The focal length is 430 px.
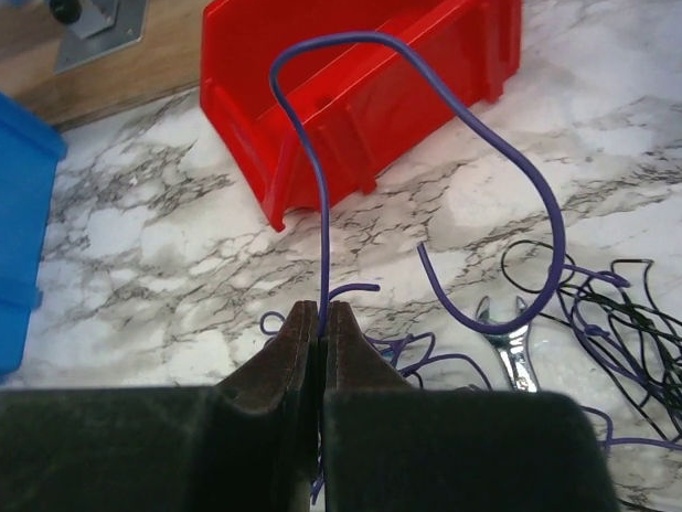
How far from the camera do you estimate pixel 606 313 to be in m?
0.191

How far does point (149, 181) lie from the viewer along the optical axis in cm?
32.2

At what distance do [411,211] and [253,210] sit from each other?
10.2 cm

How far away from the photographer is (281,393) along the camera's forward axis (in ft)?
0.239

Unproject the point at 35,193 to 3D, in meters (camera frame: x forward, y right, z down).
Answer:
(0.339, -0.241, -0.049)

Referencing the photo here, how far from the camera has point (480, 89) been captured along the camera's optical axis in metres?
0.244

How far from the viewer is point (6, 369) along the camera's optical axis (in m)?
0.282

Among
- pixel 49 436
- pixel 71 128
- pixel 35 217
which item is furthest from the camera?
pixel 71 128

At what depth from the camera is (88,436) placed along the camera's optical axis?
3.2 centimetres

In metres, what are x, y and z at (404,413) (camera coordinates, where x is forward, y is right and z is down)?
(0.032, 0.005, 0.012)

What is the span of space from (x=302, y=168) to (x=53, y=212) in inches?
9.98

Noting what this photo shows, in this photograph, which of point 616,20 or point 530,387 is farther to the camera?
point 616,20

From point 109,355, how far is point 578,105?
0.314 m

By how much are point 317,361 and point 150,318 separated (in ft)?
0.697

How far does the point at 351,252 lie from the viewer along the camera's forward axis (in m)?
0.245

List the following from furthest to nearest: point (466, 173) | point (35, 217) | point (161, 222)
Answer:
point (35, 217) > point (161, 222) > point (466, 173)

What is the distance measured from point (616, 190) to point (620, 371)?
0.088 m

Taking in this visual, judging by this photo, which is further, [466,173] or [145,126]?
[145,126]

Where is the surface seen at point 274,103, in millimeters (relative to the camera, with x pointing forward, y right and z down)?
(302, -47, -107)

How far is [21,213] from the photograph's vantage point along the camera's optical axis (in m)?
0.322

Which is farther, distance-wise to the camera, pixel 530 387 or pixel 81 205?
pixel 81 205

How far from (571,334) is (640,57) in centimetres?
16.0

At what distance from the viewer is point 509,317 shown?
203 mm
